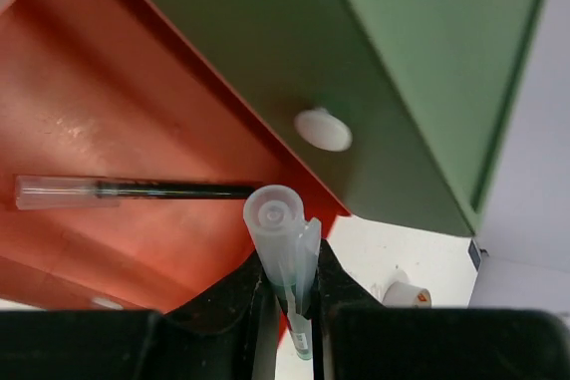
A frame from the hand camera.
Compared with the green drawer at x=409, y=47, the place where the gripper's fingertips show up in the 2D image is lower.
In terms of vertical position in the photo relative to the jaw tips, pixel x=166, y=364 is further down.
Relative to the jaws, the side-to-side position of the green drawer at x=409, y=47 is 3.6 cm to the right.
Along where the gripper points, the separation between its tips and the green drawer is 3.3 cm.
